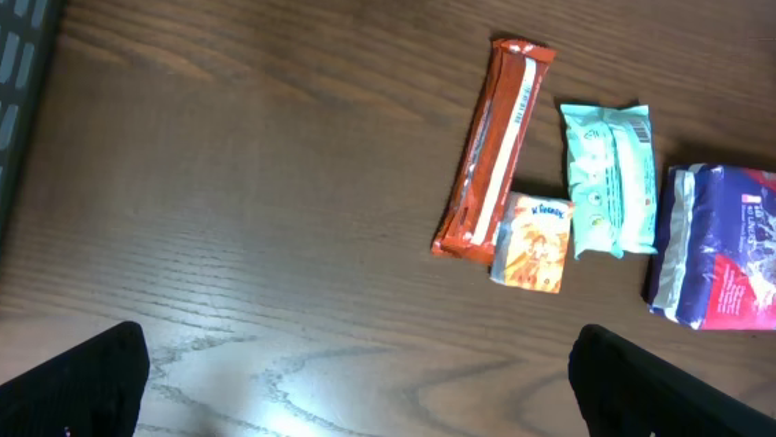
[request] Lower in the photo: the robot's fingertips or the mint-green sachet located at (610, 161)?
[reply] The robot's fingertips
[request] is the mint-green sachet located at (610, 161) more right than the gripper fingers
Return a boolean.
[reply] True
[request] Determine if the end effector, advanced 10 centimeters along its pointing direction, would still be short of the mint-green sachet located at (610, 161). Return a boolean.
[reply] True
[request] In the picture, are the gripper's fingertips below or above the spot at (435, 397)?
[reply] Above
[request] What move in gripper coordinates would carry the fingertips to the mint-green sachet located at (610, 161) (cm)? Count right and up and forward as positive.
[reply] [19.6, -5.8, 24.7]
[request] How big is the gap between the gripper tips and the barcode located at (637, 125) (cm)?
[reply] 33.7
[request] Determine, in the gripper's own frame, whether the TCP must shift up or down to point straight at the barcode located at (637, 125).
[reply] down
